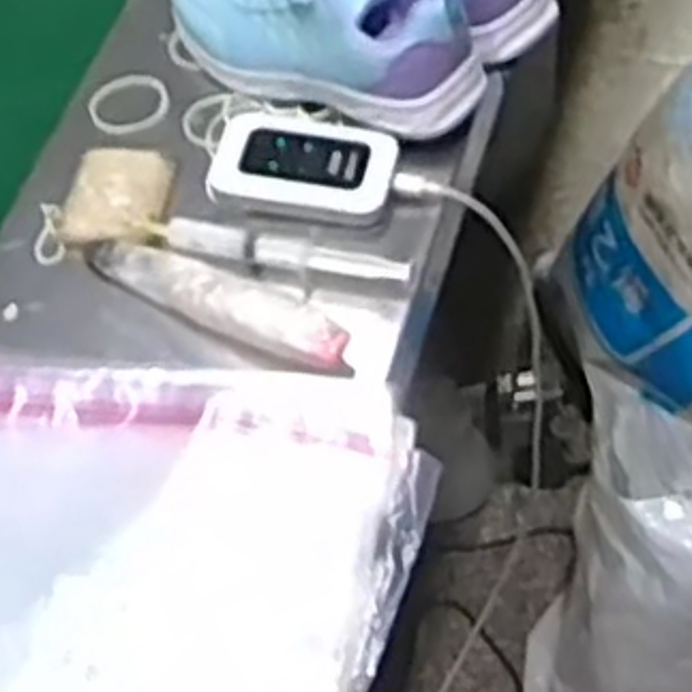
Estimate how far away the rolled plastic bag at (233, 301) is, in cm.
65.4
